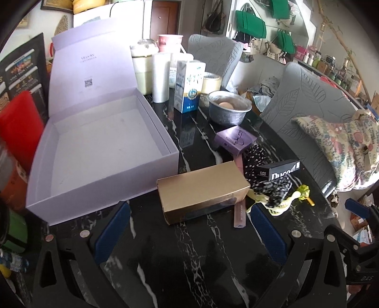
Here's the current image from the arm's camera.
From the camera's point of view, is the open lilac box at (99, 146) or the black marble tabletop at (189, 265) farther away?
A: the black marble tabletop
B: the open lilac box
B
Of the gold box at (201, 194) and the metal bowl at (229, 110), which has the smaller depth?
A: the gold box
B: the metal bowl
A
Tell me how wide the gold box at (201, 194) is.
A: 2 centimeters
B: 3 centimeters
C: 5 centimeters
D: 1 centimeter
C
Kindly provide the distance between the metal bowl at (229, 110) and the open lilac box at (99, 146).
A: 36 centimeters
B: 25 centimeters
B
